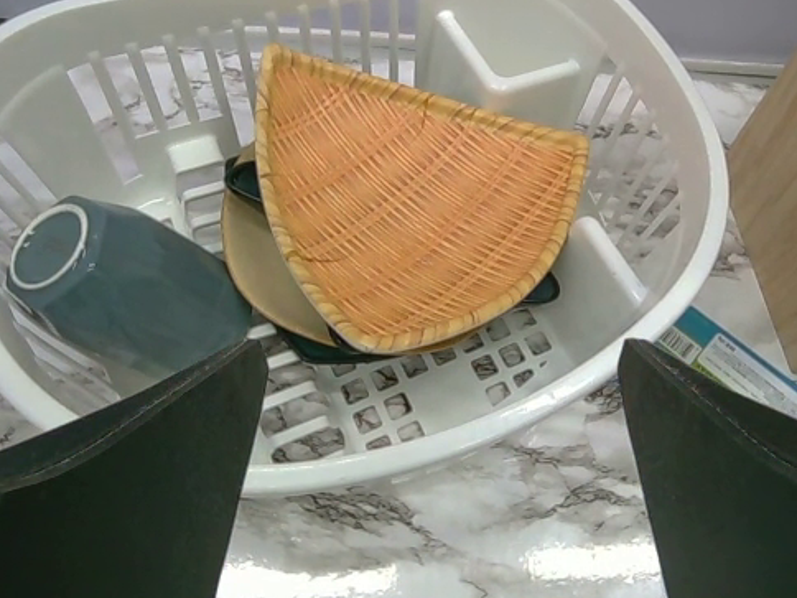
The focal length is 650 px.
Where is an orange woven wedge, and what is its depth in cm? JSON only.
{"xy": [422, 208], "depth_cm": 43.5}
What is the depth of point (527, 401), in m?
0.28
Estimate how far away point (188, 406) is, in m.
0.11
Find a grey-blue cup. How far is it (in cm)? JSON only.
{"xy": [107, 275], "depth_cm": 31.2}
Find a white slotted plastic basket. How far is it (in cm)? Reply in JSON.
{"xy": [107, 94], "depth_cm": 40.6}
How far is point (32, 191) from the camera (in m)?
0.39
